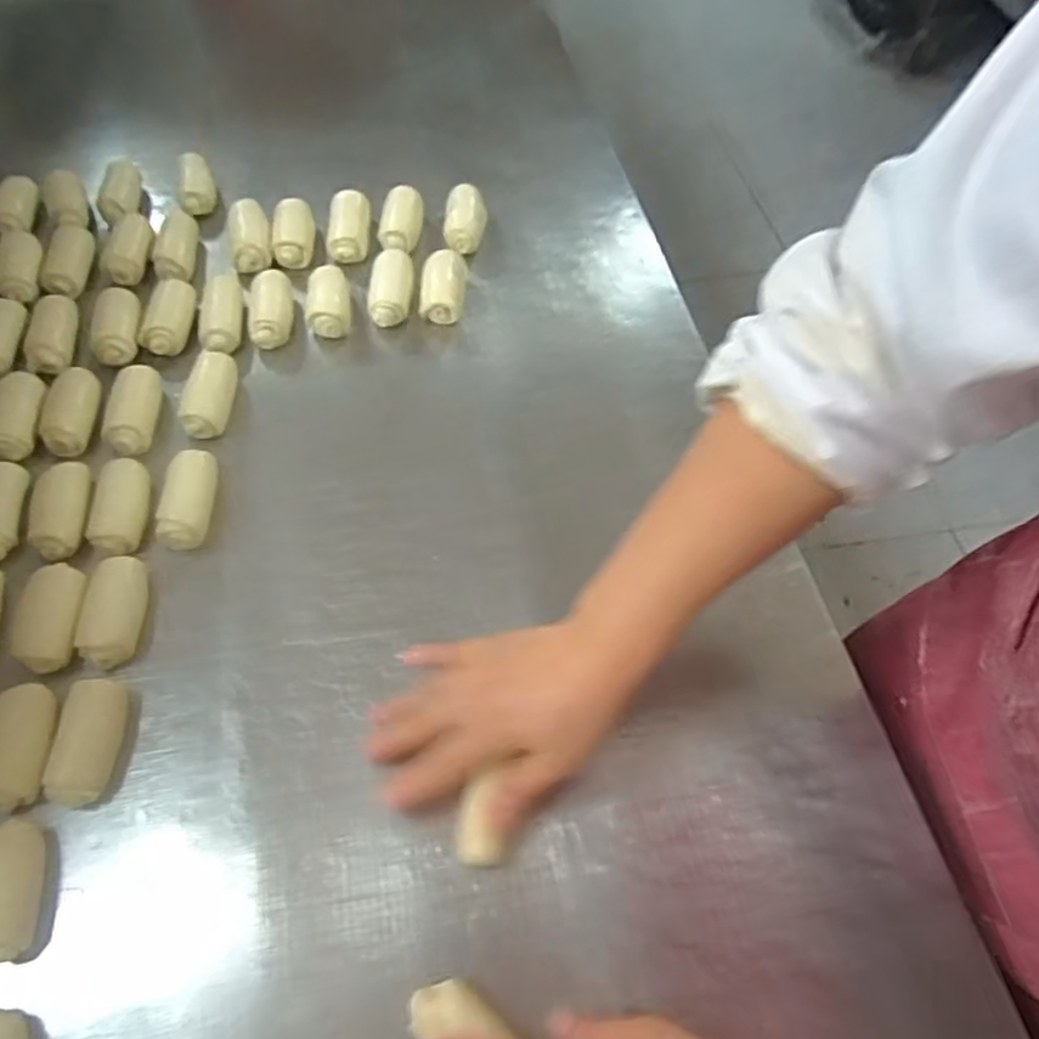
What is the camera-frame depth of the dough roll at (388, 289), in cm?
64.2
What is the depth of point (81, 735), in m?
0.429
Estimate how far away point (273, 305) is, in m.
0.624
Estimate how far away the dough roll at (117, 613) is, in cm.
49.3
